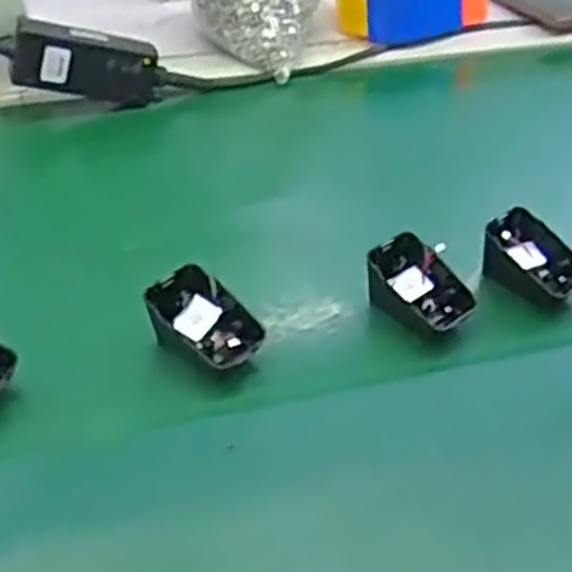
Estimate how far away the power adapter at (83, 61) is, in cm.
71.4
